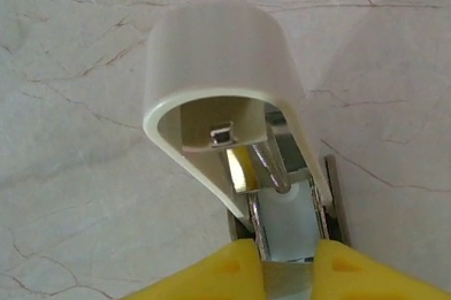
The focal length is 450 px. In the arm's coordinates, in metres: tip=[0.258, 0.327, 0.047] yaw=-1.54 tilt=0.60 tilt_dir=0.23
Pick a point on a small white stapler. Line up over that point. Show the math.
Small white stapler: at (219, 69)
Spot straight below the gripper: (283, 269)
Offset right in the image ≈ -0.002 m
Offset up in the image ≈ 0.034 m
Image right, in the arm's axes = (cos(yaw), sin(yaw)) = (cos(-1.54), sin(-1.54)) = (0.031, -1.000)
Image up, in the arm's axes = (-sin(yaw), cos(yaw)) = (1.000, 0.031)
Move = offset right × image right + offset up × image up = -0.002 × (0.031, -1.000) + 0.034 × (1.000, 0.031) = (0.034, 0.003) m
Goal = tip + move = (0.258, 0.327) + (0.034, 0.003) = (0.292, 0.330) m
Distance to move = √(0.034² + 0.003²) = 0.034 m
Already lined up (within 0.02 m)? 0.034 ≥ 0.02, so no
